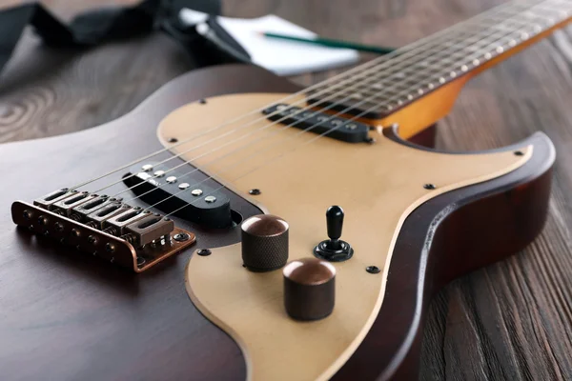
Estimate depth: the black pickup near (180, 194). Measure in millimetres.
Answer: 527 millimetres.
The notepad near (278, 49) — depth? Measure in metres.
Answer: 0.83 metres.
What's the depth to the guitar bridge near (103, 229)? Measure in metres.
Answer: 0.49 metres.
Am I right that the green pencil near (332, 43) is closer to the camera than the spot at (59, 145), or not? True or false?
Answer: False.
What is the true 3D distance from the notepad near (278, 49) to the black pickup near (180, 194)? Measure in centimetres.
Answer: 33 centimetres.
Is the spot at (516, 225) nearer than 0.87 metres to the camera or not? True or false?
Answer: True.
